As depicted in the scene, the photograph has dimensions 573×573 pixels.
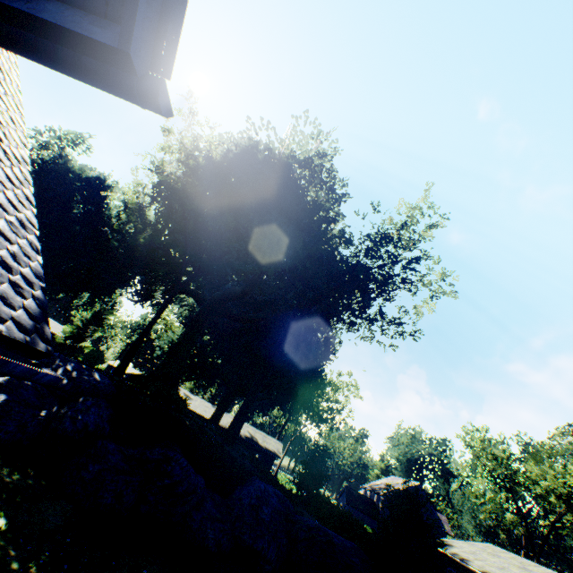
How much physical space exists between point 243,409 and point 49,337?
51.5ft

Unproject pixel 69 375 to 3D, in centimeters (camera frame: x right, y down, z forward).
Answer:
(-970, 398, 1280)

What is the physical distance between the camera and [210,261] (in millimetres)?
28672

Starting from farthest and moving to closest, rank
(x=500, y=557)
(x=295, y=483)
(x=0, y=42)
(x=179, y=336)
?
1. (x=179, y=336)
2. (x=295, y=483)
3. (x=500, y=557)
4. (x=0, y=42)

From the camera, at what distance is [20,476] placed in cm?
846

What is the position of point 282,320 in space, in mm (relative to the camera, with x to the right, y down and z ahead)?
(-530, 4534, 37688)

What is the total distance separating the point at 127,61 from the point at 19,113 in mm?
3126

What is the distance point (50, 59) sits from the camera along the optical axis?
2.28 m

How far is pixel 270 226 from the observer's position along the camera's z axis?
25.2m

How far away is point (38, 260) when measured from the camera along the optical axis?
2889 millimetres

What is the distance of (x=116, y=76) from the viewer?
84.9 inches

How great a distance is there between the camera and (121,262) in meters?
31.3

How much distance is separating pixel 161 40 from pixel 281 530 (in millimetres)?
15414

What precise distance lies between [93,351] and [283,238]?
1754 centimetres

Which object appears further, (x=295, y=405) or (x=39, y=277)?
(x=295, y=405)

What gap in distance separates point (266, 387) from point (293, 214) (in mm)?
27585

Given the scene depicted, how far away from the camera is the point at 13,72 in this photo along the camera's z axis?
415 cm

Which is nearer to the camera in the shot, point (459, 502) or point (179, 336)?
point (179, 336)

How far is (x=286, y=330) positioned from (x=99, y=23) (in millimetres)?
18819

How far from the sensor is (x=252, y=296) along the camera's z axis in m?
35.6

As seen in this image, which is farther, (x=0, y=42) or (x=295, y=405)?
(x=295, y=405)

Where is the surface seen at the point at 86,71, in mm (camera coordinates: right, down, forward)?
(-1547, -1665, 2215)

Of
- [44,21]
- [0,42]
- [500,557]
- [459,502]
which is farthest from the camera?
[459,502]
